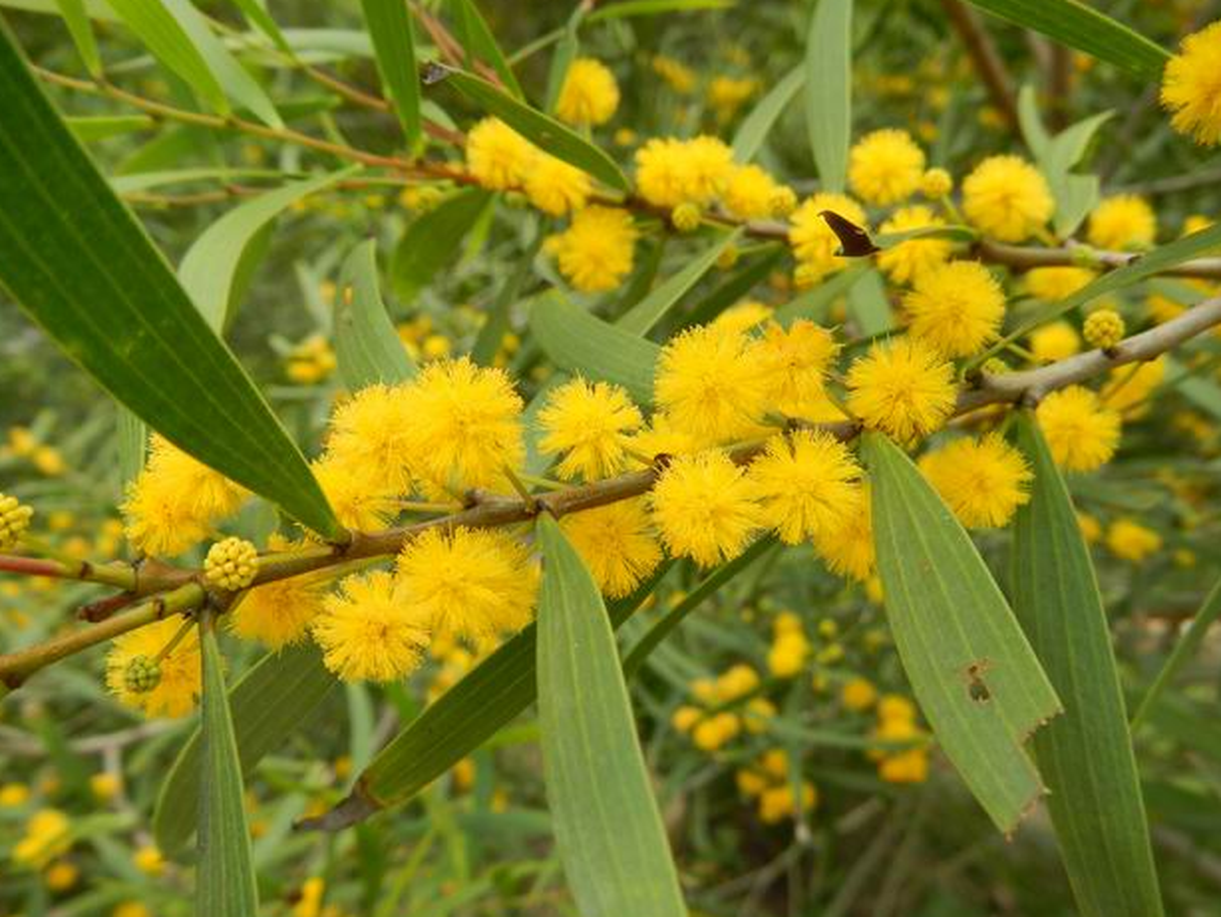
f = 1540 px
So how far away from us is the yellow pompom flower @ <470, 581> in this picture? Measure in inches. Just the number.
5.4
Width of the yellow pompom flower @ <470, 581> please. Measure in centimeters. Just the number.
1.3
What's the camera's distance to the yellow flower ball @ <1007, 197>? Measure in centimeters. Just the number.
19.0
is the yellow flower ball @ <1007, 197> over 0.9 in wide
No
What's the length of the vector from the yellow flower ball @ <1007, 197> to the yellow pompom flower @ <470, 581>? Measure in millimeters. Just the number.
91
